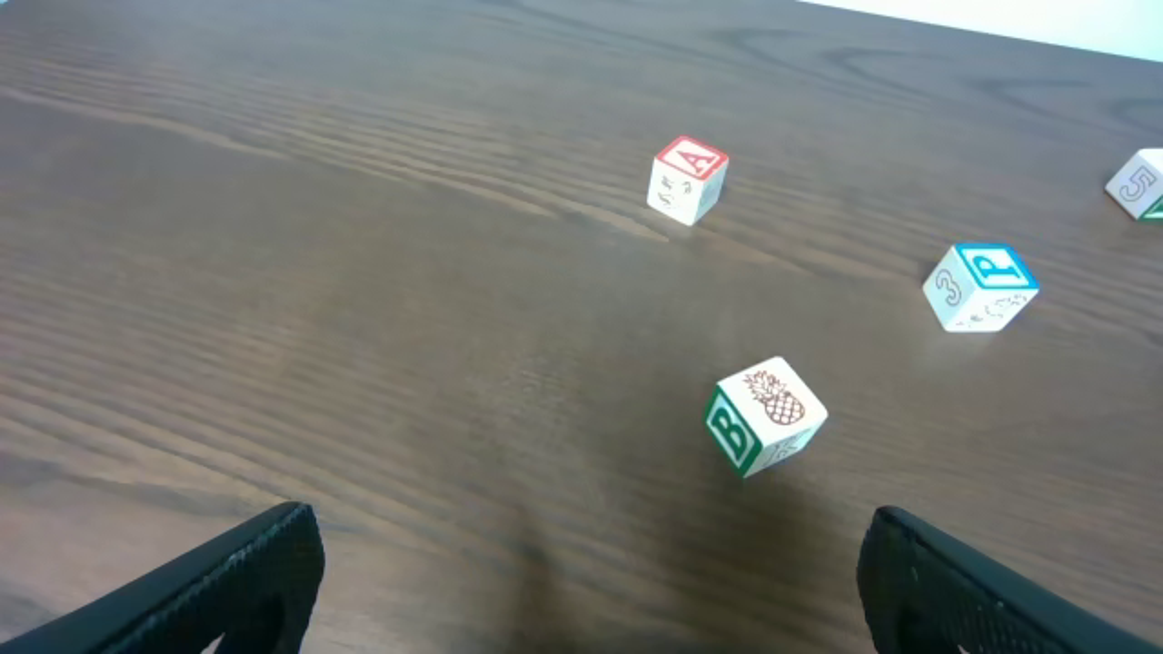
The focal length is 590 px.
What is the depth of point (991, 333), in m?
0.283
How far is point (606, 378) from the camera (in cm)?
25.3
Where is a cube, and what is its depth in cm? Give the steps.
Pixel: (765, 418)
Edges: (719, 442), (804, 386)
Size in the image = sqrt((804 - 719)^2 + (442 - 386)^2) = 102 px
Real size ≈ 3.8 cm
Distance = focal length * real size / size in the image = 590 * 3.8 / 102 = 22.0 cm
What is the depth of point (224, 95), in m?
0.367
